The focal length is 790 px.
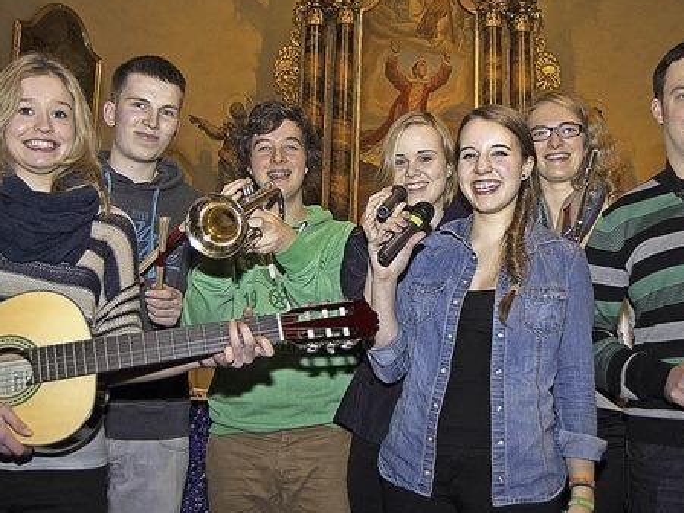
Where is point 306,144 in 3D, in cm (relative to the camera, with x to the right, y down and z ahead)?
(-15, -47, 333)

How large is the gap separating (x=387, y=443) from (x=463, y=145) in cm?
99

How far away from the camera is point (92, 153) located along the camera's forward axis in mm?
2618

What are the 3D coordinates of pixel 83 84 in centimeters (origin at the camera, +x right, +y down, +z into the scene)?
(-287, -190, 883)

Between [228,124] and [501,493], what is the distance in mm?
7775

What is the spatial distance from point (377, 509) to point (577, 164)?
183cm

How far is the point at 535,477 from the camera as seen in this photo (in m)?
2.22

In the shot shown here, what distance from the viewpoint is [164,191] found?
128 inches

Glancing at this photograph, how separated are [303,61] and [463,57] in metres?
2.04

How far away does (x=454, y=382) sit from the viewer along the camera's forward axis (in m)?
2.34

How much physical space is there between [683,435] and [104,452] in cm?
183

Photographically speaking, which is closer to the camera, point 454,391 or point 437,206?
point 454,391

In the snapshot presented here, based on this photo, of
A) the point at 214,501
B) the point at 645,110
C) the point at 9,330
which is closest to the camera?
the point at 9,330

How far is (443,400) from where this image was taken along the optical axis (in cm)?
233

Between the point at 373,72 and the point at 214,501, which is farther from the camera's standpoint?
the point at 373,72

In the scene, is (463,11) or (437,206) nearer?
(437,206)

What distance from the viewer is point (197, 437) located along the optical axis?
335 centimetres

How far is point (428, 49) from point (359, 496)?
27.0 ft

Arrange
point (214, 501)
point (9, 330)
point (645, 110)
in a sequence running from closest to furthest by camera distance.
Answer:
point (9, 330) < point (214, 501) < point (645, 110)

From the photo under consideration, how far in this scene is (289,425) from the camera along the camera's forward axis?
2845 mm

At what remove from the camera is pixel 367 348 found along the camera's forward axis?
2.63 m

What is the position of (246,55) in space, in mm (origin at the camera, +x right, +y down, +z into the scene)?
(-1215, -2552, 10139)

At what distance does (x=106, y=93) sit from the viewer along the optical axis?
9.11 m
